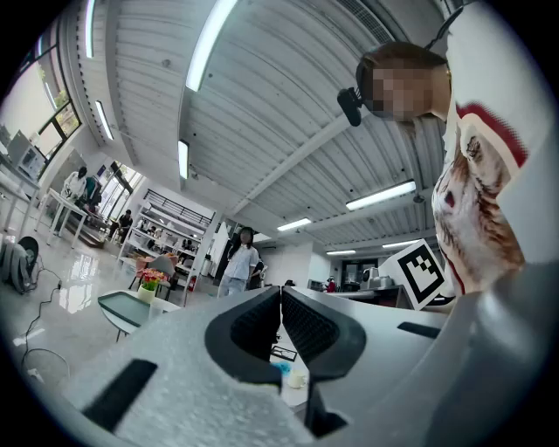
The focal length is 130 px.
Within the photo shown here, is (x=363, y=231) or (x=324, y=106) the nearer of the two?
(x=324, y=106)

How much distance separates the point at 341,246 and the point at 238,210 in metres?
4.182

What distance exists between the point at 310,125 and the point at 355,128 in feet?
2.035

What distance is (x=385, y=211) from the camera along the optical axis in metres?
2.763

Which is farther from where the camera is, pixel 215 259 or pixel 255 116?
pixel 215 259

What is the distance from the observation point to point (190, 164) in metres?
2.737

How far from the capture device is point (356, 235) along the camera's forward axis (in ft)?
13.698

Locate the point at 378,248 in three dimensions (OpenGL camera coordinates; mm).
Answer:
(4016, -1036, -4588)

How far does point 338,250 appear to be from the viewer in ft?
16.559

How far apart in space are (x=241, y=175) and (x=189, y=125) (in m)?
1.475

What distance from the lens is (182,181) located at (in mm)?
3349

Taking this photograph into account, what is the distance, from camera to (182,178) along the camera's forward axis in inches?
129.76

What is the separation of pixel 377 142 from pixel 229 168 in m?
2.815

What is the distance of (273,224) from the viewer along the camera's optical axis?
16.141ft

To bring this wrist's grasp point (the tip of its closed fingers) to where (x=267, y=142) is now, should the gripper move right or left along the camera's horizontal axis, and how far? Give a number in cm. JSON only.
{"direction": "left", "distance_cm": 21.0}

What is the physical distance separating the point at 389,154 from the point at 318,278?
4889mm

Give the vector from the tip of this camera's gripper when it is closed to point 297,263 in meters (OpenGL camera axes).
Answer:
(0.734, -1.660, -5.323)

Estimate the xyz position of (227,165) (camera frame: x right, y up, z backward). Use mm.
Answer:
(-1136, 1252, -2617)

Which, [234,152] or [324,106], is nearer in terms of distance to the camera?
[324,106]

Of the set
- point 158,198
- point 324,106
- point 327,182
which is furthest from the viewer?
point 158,198

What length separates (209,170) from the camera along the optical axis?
287.0cm

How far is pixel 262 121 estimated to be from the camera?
1.654m

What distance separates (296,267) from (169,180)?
5813 mm

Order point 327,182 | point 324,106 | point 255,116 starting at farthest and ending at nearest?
1. point 327,182
2. point 255,116
3. point 324,106

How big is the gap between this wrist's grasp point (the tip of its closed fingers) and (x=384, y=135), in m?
2.304

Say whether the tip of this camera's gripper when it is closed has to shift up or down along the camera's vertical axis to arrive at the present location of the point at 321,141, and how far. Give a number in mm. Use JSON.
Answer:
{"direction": "up", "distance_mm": 1186}

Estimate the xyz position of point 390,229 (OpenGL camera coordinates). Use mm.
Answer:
(3406, -190, -3349)
